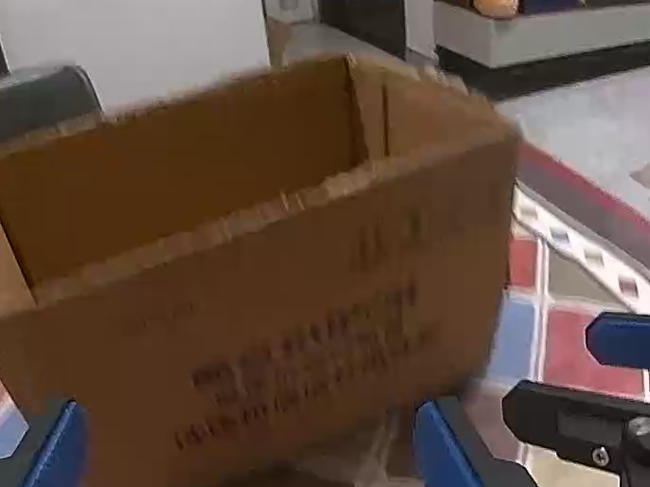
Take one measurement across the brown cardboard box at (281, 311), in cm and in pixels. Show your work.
Physical span ~ 19.6 cm
Endpoints: (189, 95), (334, 433)
Apparent span = sqrt((334 - 189)**2 + (433 - 95)**2) = 368 px
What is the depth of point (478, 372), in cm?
31.4
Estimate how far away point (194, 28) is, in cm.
125.1
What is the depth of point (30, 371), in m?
0.189
